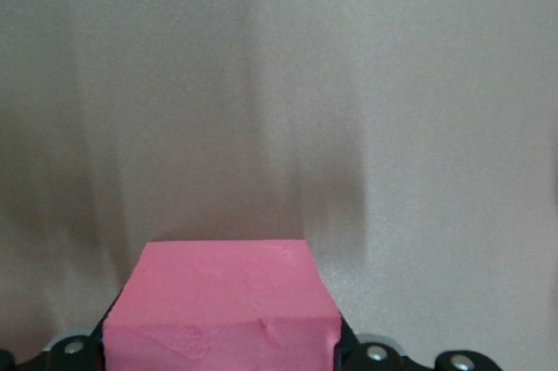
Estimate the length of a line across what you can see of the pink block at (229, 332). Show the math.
Actual size: about 5.7 cm
Endpoints: (103, 332), (339, 332)
Size in the image = 339 - 103 = 236 px
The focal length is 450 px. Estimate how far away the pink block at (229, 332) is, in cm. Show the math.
Distance = focal length * actual size / size in the image = 450 * 5.7 / 236 = 10.9 cm
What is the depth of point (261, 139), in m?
0.163
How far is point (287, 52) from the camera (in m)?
0.160
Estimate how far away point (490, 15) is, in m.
0.160
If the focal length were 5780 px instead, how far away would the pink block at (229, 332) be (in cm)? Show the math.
Distance = focal length * actual size / size in the image = 5780 * 5.7 / 236 = 139.6 cm
